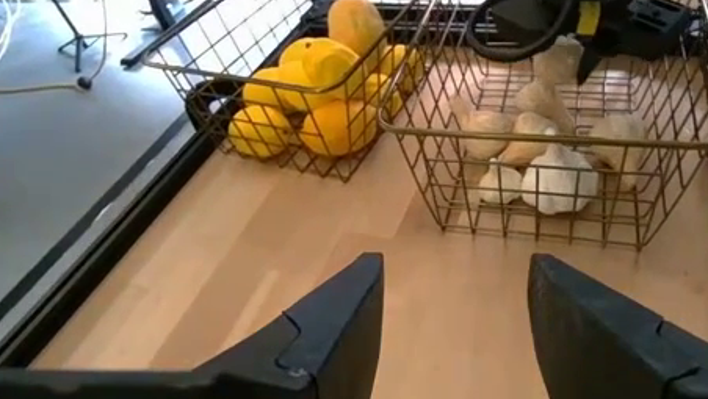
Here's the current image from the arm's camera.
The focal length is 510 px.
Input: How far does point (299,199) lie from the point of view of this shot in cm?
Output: Close to 48.0 centimetres.
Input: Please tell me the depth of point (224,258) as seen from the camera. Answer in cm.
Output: The camera is 44.9 centimetres from point (224,258).
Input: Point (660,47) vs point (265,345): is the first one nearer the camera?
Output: no
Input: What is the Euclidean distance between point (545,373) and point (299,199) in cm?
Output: Looks like 39.7 centimetres.
